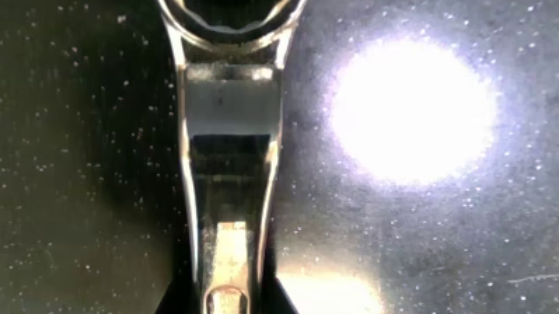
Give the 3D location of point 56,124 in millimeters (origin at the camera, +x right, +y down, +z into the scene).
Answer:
(-40, -6, 76)

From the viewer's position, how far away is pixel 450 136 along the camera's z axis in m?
0.09

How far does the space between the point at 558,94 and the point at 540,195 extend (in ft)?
0.07

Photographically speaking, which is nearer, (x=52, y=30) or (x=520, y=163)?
(x=52, y=30)

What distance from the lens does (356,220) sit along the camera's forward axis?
0.09 m

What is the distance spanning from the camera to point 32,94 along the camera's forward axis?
73 millimetres

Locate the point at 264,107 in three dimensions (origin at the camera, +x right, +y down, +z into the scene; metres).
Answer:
(-0.003, -0.008, 0.073)

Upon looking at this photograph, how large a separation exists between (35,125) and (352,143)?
0.187 ft

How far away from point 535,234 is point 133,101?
0.270ft

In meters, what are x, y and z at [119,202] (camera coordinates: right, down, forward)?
(-0.031, 0.009, 0.084)

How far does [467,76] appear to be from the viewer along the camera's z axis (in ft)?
0.27

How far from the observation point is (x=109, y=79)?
0.07 metres

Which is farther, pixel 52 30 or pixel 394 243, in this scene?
pixel 394 243

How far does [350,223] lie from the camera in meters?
0.09

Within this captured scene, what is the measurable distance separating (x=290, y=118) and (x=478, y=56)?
33 millimetres

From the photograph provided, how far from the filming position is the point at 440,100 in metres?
0.08

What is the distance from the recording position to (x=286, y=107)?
0.263 feet

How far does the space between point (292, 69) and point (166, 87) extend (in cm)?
2.2

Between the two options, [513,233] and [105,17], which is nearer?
[105,17]

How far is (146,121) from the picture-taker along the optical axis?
0.08m
